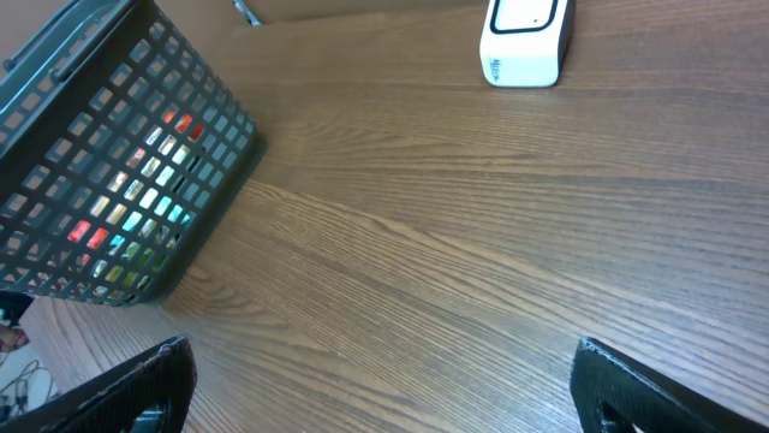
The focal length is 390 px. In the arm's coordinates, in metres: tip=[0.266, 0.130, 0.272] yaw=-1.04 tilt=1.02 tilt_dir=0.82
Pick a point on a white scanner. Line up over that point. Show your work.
White scanner: pixel (526, 28)
Going straight down, the gripper lands at: (527, 418)
Offset right in the picture: about 0.075 m
Offset up in the picture: about 0.379 m
Picture right, in the arm's axes = (cos(yaw), sin(yaw)) = (cos(-1.04), sin(-1.04)) = (0.506, -0.862)
Picture up, in the arm's axes = (-sin(yaw), cos(yaw)) = (0.862, 0.506)
Move = offset right * picture right + offset up * picture up = 0.075 * (0.506, -0.862) + 0.379 * (0.862, 0.506) = (0.365, 0.127) m
Goal = tip + move = (0.266, 0.130) + (0.365, 0.127) = (0.631, 0.257) m
Length of the move = sqrt(0.365^2 + 0.127^2) = 0.386 m
Lined up to begin with (within 0.02 m)? 0.386 >= 0.02, so no
